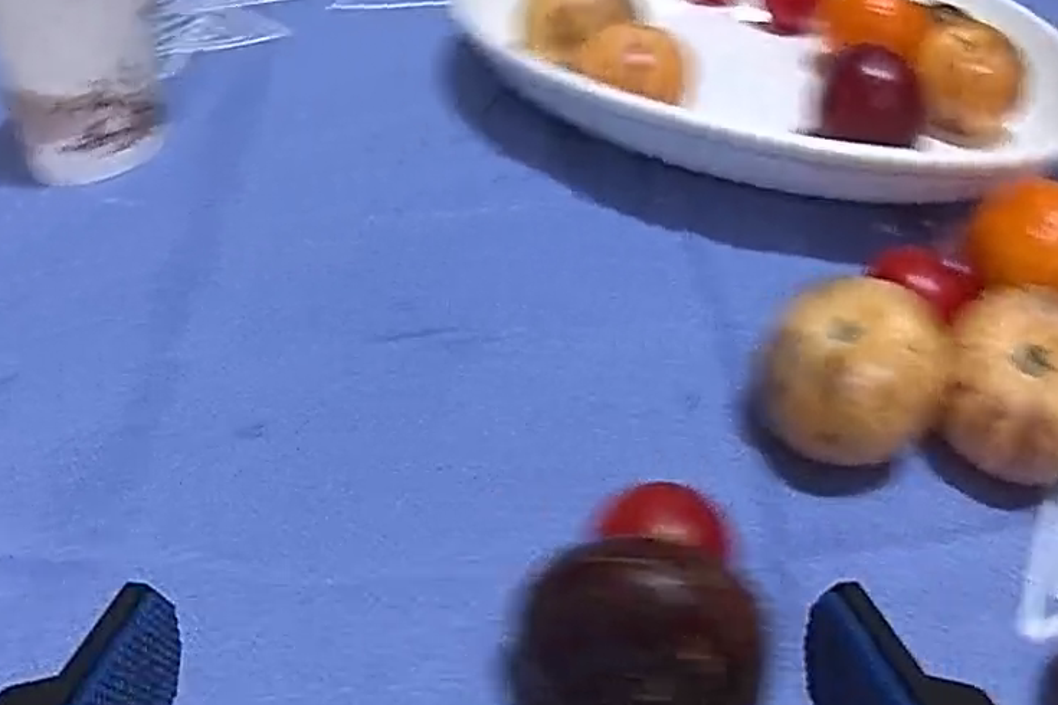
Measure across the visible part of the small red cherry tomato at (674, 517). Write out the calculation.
Real size ≈ 2.2 cm
Edges: (608, 503), (728, 529)
Size in pixels = √((728 - 608)² + (529 - 503)²) = 123 px
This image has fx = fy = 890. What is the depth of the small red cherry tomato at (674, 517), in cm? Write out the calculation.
Distance from the camera = focal length × real size / size in pixels = 890 × 2.2 / 123 = 15.9 cm
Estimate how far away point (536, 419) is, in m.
0.197
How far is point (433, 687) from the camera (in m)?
0.147
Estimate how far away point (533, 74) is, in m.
0.253
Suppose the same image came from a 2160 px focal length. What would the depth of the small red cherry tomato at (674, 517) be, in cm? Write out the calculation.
Distance from the camera = focal length × real size / size in pixels = 2160 × 2.2 / 123 = 38.6 cm
